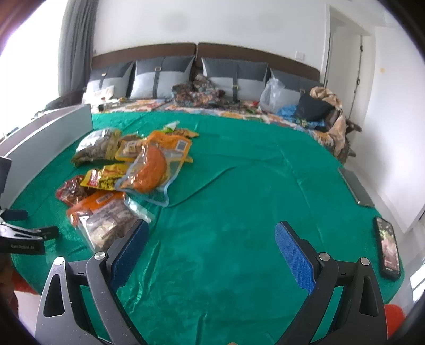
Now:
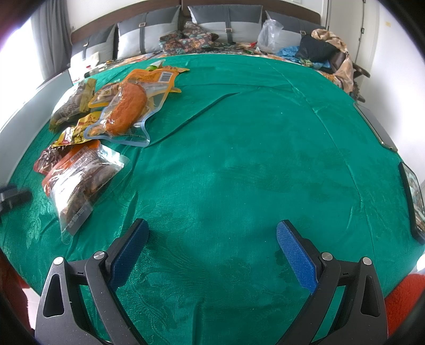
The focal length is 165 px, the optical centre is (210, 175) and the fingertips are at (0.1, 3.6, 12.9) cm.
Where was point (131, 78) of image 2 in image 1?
[152, 141]
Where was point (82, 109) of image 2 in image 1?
[107, 156]
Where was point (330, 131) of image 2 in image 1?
[308, 200]
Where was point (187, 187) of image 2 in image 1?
[197, 242]
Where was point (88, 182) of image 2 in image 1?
[121, 227]
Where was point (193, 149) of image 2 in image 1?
[201, 215]
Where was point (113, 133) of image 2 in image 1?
[140, 191]
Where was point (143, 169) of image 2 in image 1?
[164, 225]
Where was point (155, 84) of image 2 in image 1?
[173, 151]
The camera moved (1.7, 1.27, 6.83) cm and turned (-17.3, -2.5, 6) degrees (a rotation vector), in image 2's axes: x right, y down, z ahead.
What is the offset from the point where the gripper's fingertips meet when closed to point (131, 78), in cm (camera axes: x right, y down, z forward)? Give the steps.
Match in image 1: (152, 141)
Lens distortion: too large to triangulate
Depth ≈ 21.0 cm
Right of the camera ≈ -12.9 cm
Down from the camera ≈ -15.7 cm
From the fingertips = (right, down, depth) - fingertips = (-12.9, -15.7, 21.0) - (0.1, 3.6, 12.9) = (-13.0, -19.3, 8.1) cm
Would the fingertips close on that exact spot? no
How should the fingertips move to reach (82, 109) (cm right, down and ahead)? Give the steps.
Match in image 1: (107, 156)
Lens distortion: too large to triangulate
Depth ≈ 19.2 cm
Right of the camera ≈ -21.2 cm
Down from the camera ≈ -11.0 cm
From the fingertips = (right, down, depth) - fingertips = (-21.2, -11.0, 19.2) - (0.1, 3.6, 12.9) = (-21.3, -14.6, 6.3) cm
Would the fingertips close on that exact spot? no
